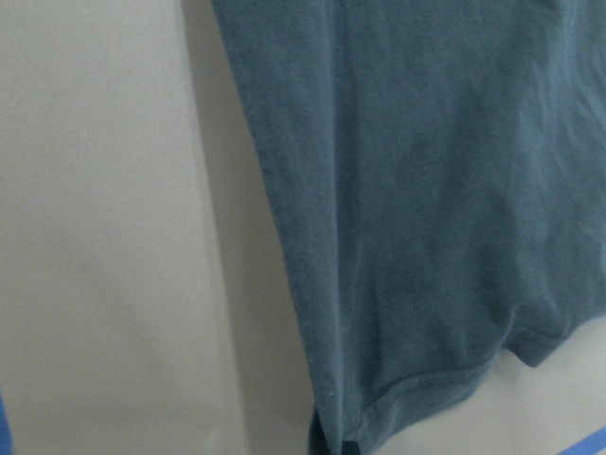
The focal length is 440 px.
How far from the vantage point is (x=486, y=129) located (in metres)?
0.204

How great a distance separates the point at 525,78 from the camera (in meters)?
0.213

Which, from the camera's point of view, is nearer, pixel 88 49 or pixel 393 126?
pixel 88 49

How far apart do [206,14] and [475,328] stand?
0.171 m

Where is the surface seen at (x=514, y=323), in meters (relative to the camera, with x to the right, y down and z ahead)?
(0.093, 0.041, 0.193)

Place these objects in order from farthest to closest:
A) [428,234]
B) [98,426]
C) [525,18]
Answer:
[525,18], [428,234], [98,426]

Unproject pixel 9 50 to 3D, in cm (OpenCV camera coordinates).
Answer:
(-10.3, -6.3, 15.4)

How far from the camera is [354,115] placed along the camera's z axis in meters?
0.195

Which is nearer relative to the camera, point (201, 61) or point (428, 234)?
point (201, 61)

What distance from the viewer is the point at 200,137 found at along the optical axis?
17.3cm

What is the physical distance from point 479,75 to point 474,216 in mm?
71

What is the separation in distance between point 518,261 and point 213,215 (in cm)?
13.1

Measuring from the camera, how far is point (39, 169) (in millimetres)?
154

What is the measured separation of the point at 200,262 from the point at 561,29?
8.43 inches

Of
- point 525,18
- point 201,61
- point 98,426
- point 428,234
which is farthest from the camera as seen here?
point 525,18

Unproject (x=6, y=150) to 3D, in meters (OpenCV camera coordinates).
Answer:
(-0.102, -0.027, 0.151)

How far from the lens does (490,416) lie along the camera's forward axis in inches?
8.03

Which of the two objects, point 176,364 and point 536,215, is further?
point 536,215

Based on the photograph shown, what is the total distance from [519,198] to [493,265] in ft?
0.110

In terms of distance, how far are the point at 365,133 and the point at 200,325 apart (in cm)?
10.8

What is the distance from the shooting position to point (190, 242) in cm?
16.8

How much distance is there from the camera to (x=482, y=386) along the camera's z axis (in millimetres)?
204

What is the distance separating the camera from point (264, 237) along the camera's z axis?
0.581 feet
